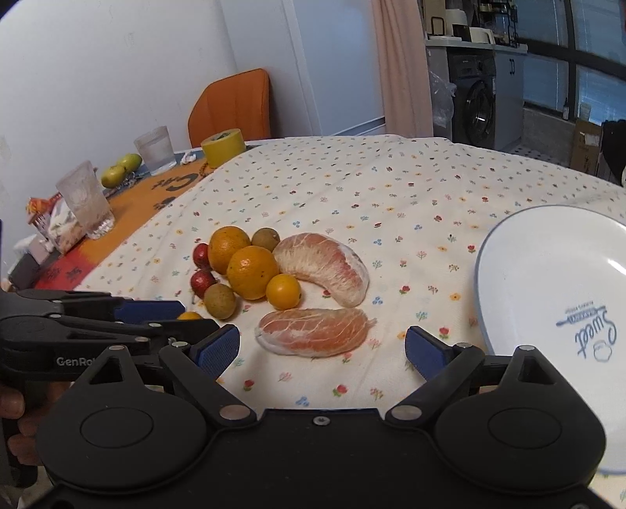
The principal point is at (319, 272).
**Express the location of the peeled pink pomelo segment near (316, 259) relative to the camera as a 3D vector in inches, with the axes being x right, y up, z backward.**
-0.2, 0.0, -8.7

